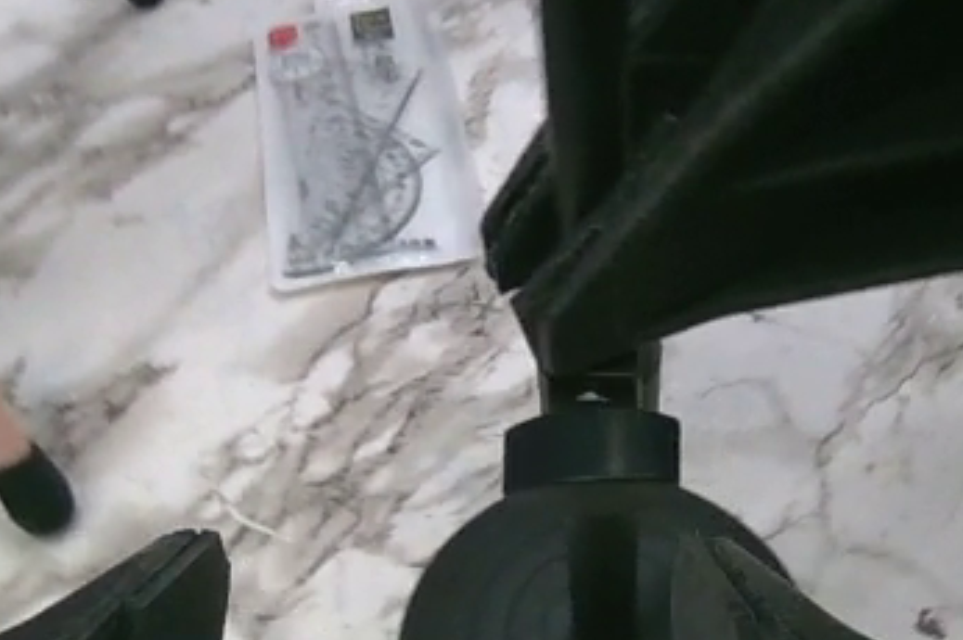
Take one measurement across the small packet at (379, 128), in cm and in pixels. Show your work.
Physical size ≈ 8.2 cm
Edge pixels: (262, 140), (461, 120)
Size in the image = √((461 - 262)² + (140 - 120)²) = 200 px
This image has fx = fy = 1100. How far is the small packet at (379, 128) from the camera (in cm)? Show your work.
Distance from the camera = focal length × physical size / size in the image = 1100 × 8.2 / 200 = 45.1 cm
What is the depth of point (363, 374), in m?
0.37
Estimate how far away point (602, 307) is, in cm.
16.1
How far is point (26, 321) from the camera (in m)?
0.40
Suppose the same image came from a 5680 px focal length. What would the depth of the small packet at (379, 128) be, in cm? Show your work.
Distance from the camera = focal length × physical size / size in the image = 5680 × 8.2 / 200 = 232.9 cm
